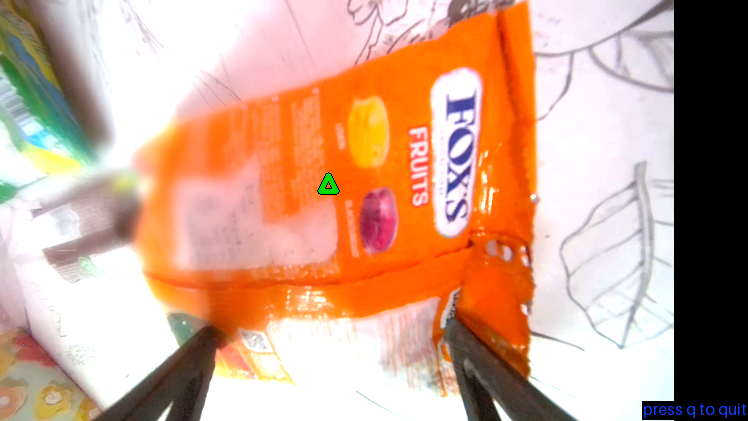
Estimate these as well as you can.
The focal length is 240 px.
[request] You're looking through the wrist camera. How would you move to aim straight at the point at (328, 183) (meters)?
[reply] Right: 0.001 meters / up: 0.062 meters
